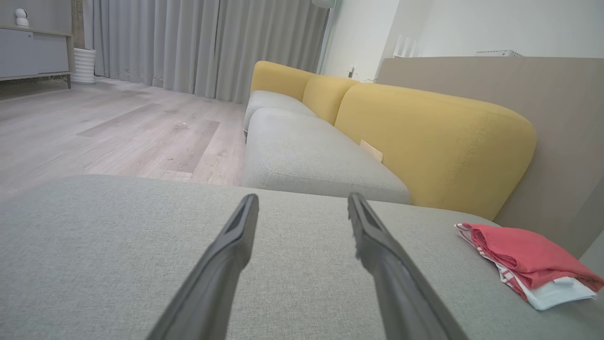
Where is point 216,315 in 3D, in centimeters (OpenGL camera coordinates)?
(-2.3, -3.6, -6.1)

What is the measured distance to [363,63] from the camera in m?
2.12

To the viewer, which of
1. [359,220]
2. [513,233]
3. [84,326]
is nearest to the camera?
[359,220]

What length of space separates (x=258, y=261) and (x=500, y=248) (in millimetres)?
422

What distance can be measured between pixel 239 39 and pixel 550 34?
3.36 m

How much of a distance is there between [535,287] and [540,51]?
1.26 metres

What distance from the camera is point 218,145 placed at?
171.1cm

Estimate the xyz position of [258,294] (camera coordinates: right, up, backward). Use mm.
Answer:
(-46, -124, -247)

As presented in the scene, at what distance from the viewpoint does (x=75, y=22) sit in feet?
7.57

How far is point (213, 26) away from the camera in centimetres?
313.4

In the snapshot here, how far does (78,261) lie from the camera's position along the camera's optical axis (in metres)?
0.23

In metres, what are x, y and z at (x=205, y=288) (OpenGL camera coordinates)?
(-0.026, -0.030, -0.063)

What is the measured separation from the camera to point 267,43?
3.36 m

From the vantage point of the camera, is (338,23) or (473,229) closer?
(473,229)

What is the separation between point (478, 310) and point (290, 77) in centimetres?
287.6

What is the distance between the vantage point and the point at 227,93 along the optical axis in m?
3.54

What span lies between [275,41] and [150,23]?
5.531 feet

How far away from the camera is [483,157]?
0.70m

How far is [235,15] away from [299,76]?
1.42 metres

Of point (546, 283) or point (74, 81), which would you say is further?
point (74, 81)

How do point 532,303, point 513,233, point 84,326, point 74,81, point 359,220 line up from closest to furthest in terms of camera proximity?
1. point 359,220
2. point 84,326
3. point 532,303
4. point 513,233
5. point 74,81

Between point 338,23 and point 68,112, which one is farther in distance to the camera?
point 338,23

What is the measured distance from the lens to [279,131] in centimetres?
101.5
